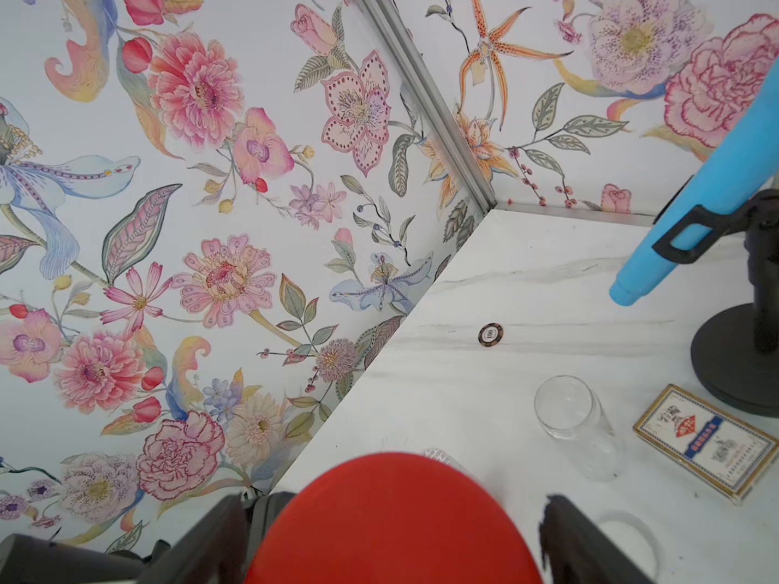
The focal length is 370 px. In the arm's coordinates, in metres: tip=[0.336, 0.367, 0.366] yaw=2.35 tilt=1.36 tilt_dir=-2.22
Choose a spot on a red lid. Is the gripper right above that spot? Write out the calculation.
Red lid: at (393, 566)
Where the gripper would land: (396, 522)
Error right in the image ~ 0.009 m
Error up in the image ~ -0.014 m
Image right, in the arm's axes = (cos(yaw), sin(yaw)) = (cos(2.35), sin(2.35)) = (-0.703, 0.711)
Image up, in the arm's axes = (-sin(yaw), cos(yaw)) = (-0.711, -0.703)
Move = error right * image right + error up * image up = 0.009 * (-0.703, 0.711) + (-0.014) * (-0.711, -0.703) = (0.004, 0.016) m
New position = tip + move = (0.336, 0.367) + (0.004, 0.016) = (0.340, 0.383) m
Distance to move = sqrt(0.004**2 + 0.016**2) = 0.016 m
Lined up (within 0.02 m)? 0.016 < 0.02, so yes
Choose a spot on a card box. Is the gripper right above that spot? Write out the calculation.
Card box: at (707, 443)
Where the gripper would land: (396, 522)
Error right in the image ~ 0.117 m
Error up in the image ~ 0.141 m
Image right, in the arm's axes = (cos(yaw), sin(yaw)) = (cos(2.35), sin(2.35)) = (-0.703, 0.711)
Image up, in the arm's axes = (-sin(yaw), cos(yaw)) = (-0.711, -0.703)
Move = error right * image right + error up * image up = 0.117 * (-0.703, 0.711) + 0.141 * (-0.711, -0.703) = (-0.183, -0.016) m
New position = tip + move = (0.336, 0.367) + (-0.183, -0.016) = (0.153, 0.351) m
Distance to move = sqrt((-0.183)**2 + (-0.016)**2) = 0.184 m
Lined up (within 0.02 m)? 0.184 >= 0.02, so no
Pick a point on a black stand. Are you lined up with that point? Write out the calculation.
Black stand: at (775, 364)
Where the gripper would land: (396, 522)
Error right in the image ~ 0.198 m
Error up in the image ~ 0.187 m
Image right, in the arm's axes = (cos(yaw), sin(yaw)) = (cos(2.35), sin(2.35)) = (-0.703, 0.711)
Image up, in the arm's axes = (-sin(yaw), cos(yaw)) = (-0.711, -0.703)
Move = error right * image right + error up * image up = 0.198 * (-0.703, 0.711) + 0.187 * (-0.711, -0.703) = (-0.272, 0.009) m
New position = tip + move = (0.336, 0.367) + (-0.272, 0.009) = (0.064, 0.376) m
Distance to move = sqrt((-0.272)**2 + 0.009**2) = 0.272 m
Lined up (within 0.02 m)? 0.272 >= 0.02, so no
